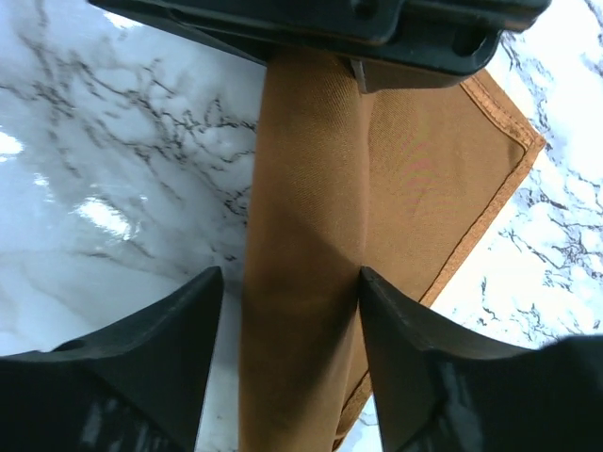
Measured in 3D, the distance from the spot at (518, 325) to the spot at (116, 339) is 208mm.
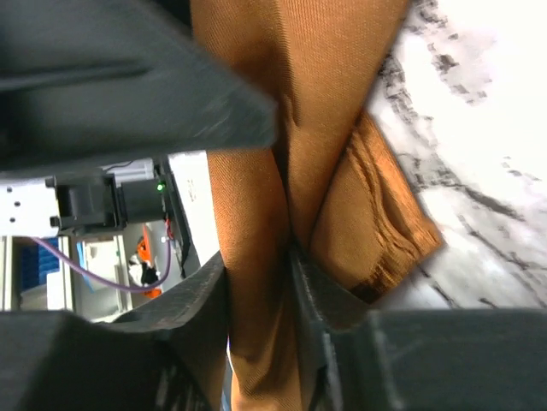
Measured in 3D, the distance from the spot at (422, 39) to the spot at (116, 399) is 100mm.
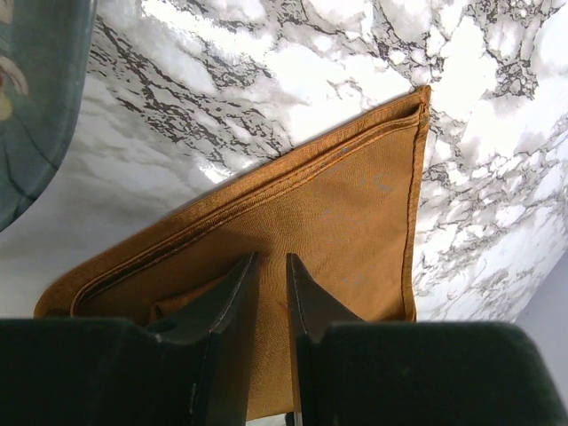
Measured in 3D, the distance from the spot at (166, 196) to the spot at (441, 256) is 242mm.
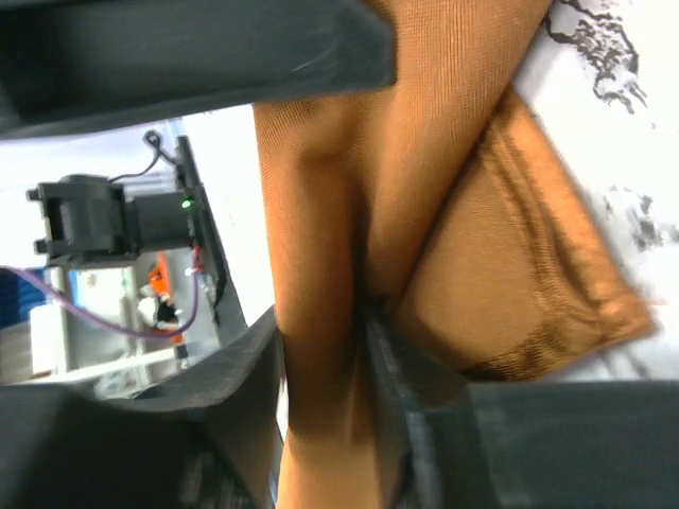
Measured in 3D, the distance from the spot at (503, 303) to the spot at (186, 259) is 487mm.
